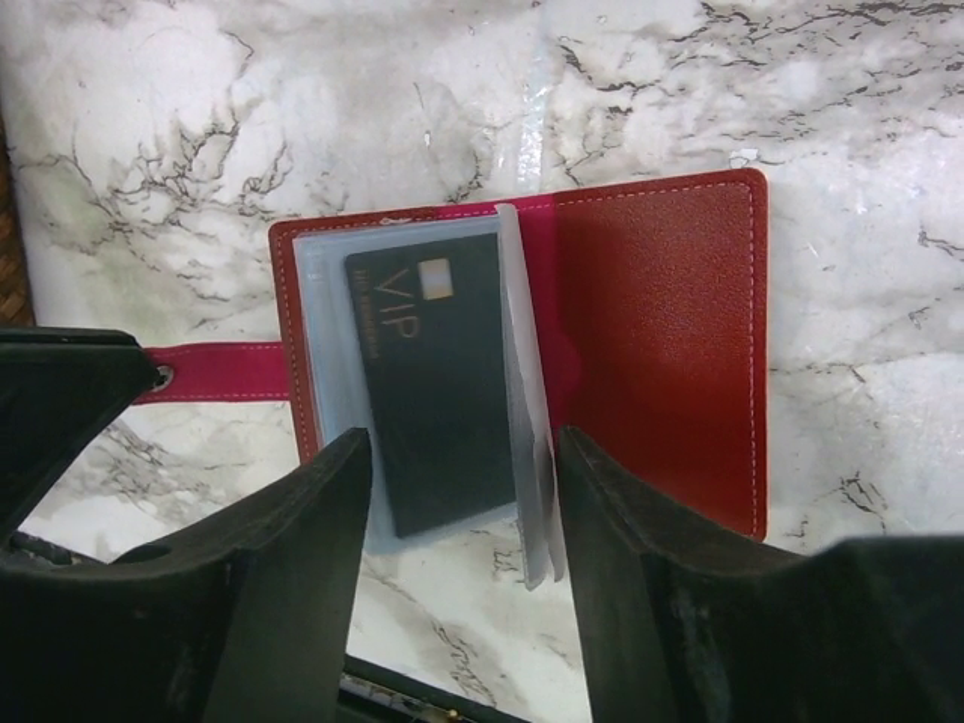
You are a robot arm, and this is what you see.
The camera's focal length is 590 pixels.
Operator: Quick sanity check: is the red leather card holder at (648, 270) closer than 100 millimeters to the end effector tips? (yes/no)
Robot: Yes
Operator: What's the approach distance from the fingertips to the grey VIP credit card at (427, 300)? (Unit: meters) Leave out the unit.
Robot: 0.036
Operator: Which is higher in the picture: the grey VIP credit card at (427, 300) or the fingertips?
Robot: The grey VIP credit card at (427, 300)
